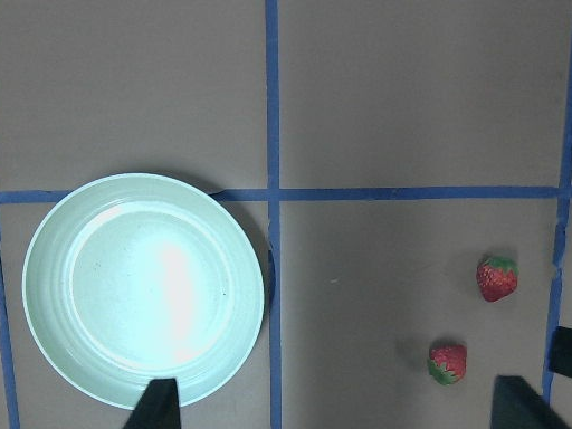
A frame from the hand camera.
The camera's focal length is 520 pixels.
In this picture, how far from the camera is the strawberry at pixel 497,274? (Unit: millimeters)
Around 410mm.
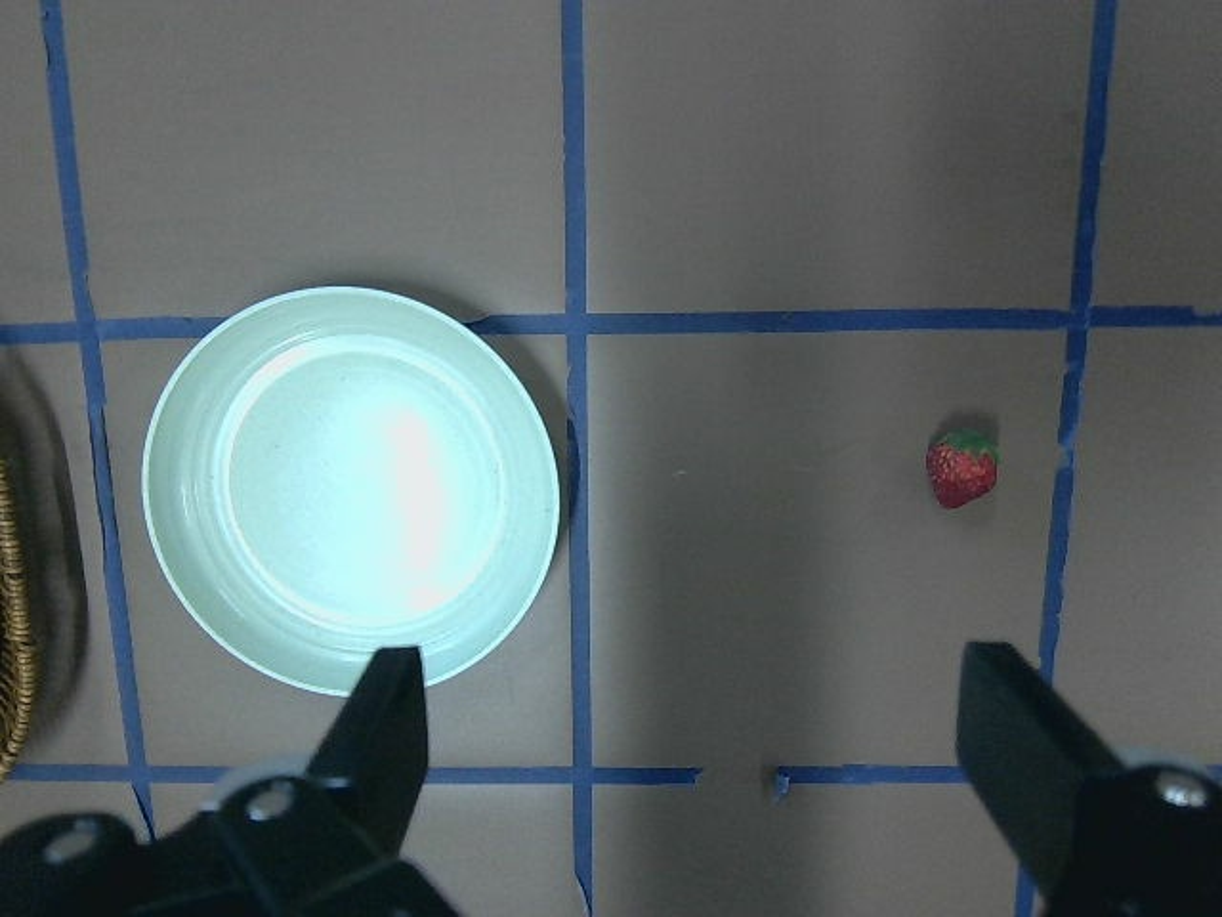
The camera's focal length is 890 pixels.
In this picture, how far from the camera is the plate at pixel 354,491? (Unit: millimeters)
Around 437mm.
